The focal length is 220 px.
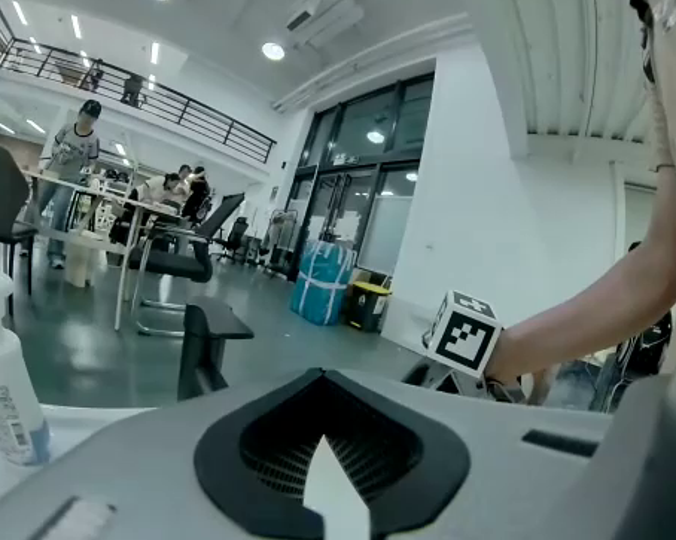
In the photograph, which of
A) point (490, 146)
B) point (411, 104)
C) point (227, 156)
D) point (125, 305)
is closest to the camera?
point (125, 305)

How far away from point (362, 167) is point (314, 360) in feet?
12.028

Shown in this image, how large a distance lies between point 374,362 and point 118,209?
3724mm

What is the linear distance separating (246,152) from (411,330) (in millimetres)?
6096

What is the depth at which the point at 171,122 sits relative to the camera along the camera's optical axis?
3.870m

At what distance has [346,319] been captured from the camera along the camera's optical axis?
2883 millimetres

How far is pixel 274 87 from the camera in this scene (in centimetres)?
526.2

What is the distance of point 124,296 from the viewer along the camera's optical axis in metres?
1.318

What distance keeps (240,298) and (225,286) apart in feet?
1.623

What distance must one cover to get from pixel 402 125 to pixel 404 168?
100.0 centimetres

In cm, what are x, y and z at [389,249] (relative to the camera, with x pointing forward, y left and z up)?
(354.5, -82.2, 33.2)

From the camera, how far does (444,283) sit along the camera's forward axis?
8.243 ft

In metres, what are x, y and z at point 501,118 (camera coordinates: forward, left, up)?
(2.161, -2.085, 1.886)

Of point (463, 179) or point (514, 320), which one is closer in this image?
point (514, 320)

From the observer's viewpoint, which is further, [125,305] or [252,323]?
[252,323]

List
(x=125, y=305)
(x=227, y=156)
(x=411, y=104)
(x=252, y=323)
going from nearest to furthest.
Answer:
(x=125, y=305) → (x=252, y=323) → (x=411, y=104) → (x=227, y=156)

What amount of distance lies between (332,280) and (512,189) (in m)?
2.283

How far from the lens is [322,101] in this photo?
16.070 ft

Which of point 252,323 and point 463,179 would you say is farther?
point 463,179

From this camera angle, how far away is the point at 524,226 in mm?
1988

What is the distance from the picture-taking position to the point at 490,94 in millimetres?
2234

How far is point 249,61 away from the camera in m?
4.259

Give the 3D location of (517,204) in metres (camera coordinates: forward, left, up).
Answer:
(2.050, -1.963, 0.694)
